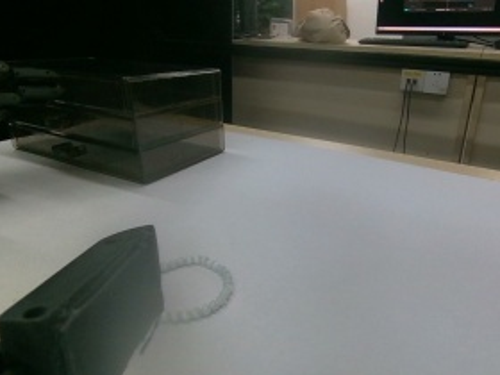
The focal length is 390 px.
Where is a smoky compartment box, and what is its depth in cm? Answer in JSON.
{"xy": [129, 125], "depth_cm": 37.1}
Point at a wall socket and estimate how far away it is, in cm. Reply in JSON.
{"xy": [429, 81], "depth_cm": 139.5}
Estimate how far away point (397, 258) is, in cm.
28.6
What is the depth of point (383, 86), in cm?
148.3
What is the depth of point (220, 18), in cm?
133.3
